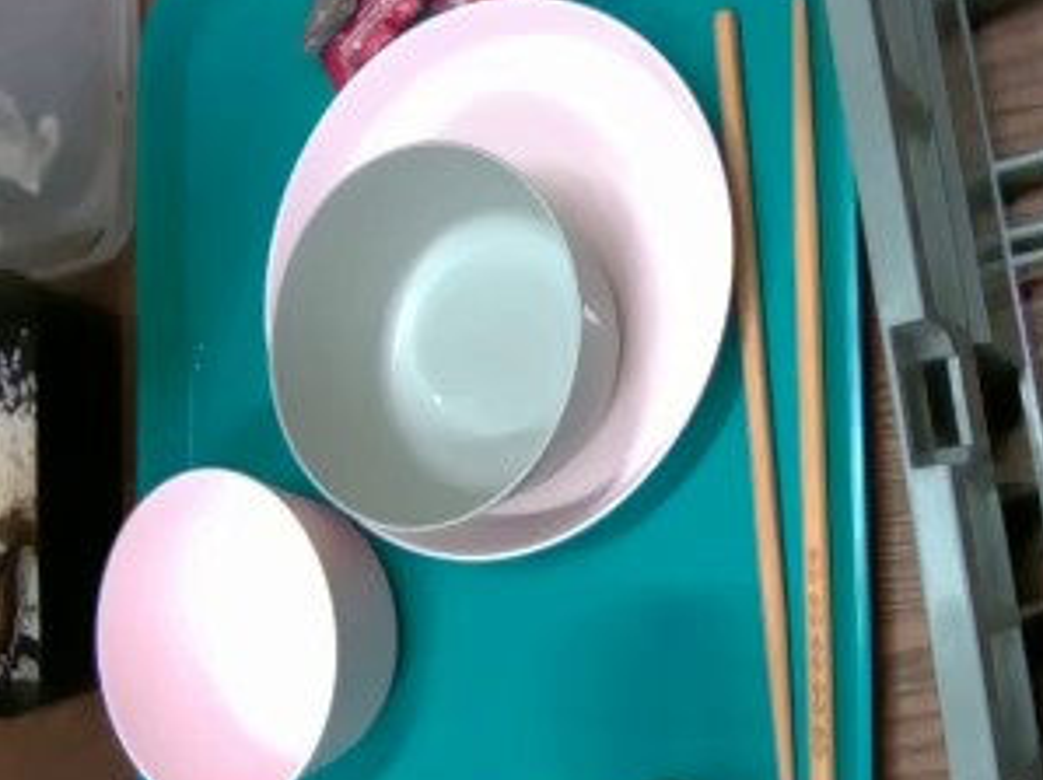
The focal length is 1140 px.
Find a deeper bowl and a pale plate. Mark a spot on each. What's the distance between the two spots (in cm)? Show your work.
Deeper bowl: at (442, 320), depth ≈ 39.6 cm
Pale plate: at (526, 78), depth ≈ 37.6 cm
Offset across the image ≈ 8.3 cm
Depth offset = 39.6 − 37.6 = 2.0 cm
Total distance = √(offset across the image² + depth offset²) = √(8.3² + 2.0²) = 8.5 cm
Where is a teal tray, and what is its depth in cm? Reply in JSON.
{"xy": [582, 652], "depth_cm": 37.4}
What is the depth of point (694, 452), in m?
0.36
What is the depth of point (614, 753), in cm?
36.8
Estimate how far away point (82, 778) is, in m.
0.50
